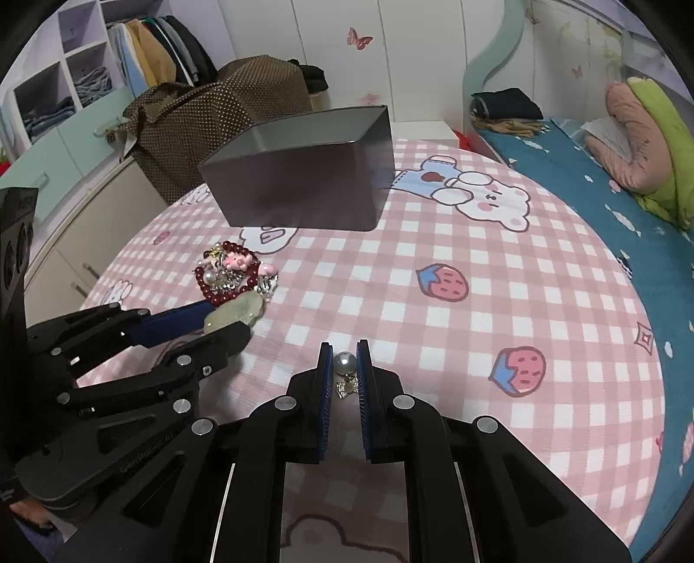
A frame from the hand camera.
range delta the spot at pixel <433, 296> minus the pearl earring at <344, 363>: 21 mm
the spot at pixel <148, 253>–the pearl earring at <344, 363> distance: 270 mm
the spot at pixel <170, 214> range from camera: 304 mm
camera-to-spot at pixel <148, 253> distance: 252 mm
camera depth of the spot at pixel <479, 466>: 52 mm
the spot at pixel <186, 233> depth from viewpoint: 254 mm
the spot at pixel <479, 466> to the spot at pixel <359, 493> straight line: 62 mm
